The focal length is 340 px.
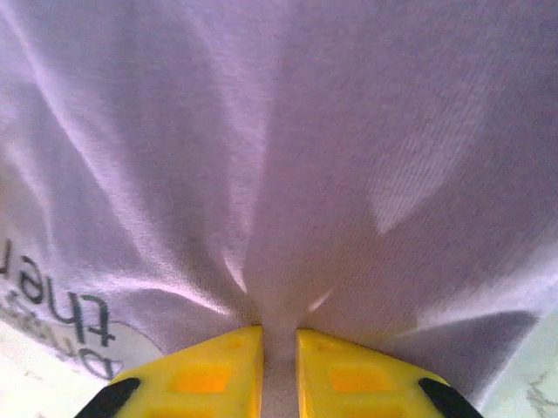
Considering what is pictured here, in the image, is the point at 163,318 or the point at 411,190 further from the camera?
the point at 163,318

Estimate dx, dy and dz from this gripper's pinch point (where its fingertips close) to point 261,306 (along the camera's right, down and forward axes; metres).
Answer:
(-0.006, -0.009, 0.005)

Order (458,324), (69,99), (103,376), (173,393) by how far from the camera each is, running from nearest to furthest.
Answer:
(173,393)
(458,324)
(69,99)
(103,376)

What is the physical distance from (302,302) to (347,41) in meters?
0.064

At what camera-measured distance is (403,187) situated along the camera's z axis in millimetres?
75

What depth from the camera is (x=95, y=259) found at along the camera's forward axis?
0.401ft

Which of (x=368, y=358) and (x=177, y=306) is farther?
(x=177, y=306)

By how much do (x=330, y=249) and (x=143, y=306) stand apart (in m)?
0.071

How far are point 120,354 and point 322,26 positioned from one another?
13.1 centimetres

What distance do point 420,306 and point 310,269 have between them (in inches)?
1.09

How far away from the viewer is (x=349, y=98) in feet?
0.242

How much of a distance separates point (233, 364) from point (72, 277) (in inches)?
3.56

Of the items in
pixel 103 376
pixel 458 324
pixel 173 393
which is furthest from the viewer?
pixel 103 376

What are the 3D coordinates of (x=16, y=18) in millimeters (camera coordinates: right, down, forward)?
(-76, -56, 99)

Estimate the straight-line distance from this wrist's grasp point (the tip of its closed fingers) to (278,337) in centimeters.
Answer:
0.6

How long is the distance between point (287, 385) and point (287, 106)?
0.078m

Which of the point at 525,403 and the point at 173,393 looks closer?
the point at 173,393

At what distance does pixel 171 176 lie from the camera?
100mm

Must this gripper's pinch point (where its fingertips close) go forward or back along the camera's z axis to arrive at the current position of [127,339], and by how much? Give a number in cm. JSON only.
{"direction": "forward", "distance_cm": 3.2}

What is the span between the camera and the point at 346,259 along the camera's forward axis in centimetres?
8.5

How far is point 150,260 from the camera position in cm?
11.1

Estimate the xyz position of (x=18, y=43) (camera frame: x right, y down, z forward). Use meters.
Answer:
(-0.078, -0.051, 0.103)

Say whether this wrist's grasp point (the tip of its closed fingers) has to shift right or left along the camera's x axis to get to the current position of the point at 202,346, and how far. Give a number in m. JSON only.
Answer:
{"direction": "left", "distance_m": 0.018}

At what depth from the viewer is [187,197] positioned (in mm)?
100

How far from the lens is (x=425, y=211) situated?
7.5 cm

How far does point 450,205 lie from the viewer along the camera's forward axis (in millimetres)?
73

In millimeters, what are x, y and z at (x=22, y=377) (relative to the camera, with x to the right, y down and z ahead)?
(-140, 91, 186)
